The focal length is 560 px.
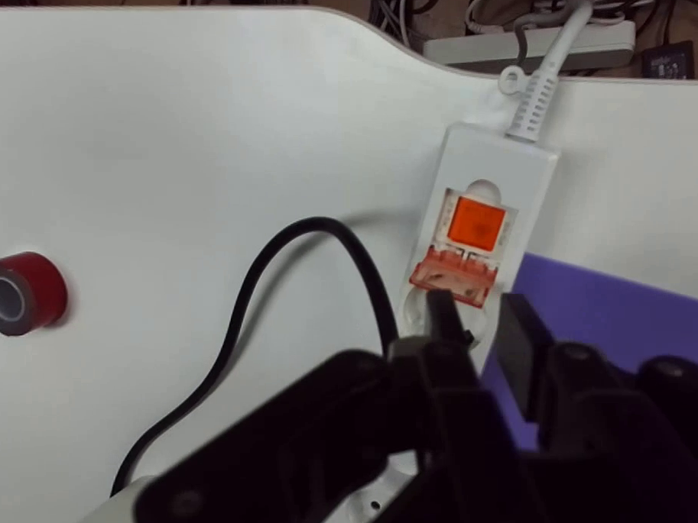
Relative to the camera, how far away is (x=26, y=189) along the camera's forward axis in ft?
1.248

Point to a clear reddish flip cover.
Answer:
(454, 275)

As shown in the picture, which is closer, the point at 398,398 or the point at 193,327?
the point at 398,398

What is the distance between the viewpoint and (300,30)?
0.291m

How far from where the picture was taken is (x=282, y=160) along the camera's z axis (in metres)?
0.315

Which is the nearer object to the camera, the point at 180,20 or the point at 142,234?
the point at 180,20

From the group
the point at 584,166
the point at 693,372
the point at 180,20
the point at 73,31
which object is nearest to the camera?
the point at 693,372

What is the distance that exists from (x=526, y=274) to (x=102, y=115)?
26.4 centimetres

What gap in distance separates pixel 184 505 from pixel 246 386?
0.951 ft

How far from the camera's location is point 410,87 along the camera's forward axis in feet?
0.917

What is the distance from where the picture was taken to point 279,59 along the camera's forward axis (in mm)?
299

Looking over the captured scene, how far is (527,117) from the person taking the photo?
0.827 feet

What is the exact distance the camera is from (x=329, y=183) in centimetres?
30.9

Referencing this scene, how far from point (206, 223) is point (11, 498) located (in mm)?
320

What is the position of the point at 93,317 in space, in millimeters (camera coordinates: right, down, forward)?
(-174, 39, 393)

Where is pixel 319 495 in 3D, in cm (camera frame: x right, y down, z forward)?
(-0.5, 4.4, 10.5)

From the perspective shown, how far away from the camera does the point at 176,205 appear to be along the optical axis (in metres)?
0.346

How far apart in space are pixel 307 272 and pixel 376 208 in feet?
0.191
